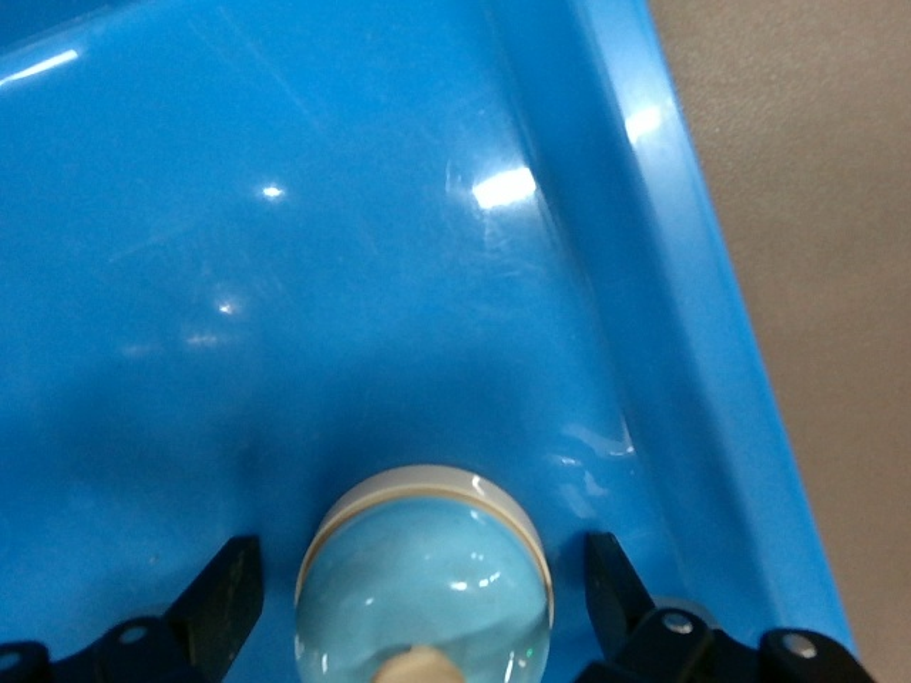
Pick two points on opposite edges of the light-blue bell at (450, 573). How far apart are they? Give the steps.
Physical span ≈ 6.0 cm
Edges: (299, 573), (550, 573)
Span in the image = 550 − 299 = 251 px
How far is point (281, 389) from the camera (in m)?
0.143
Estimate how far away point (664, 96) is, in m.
0.107
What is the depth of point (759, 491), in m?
0.115
